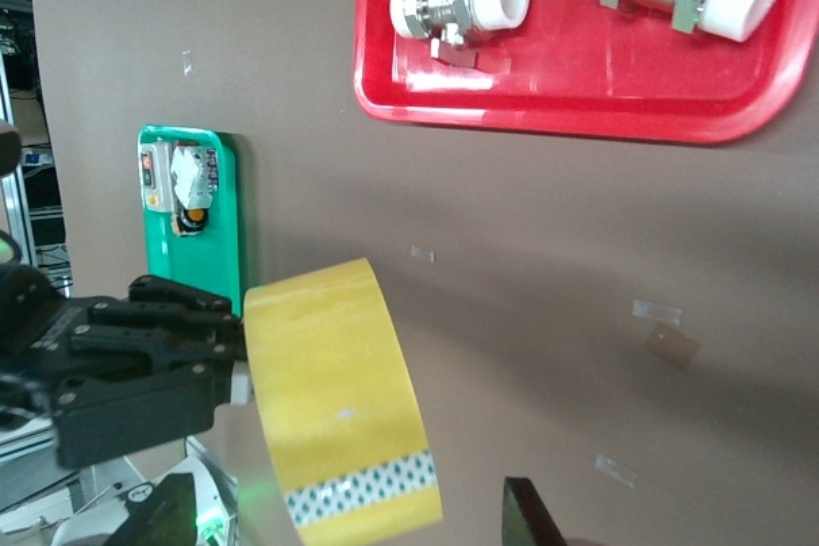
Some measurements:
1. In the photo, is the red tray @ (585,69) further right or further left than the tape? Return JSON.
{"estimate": "right"}
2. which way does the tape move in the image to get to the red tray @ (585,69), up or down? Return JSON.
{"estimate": "up"}
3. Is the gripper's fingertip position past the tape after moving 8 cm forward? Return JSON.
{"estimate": true}
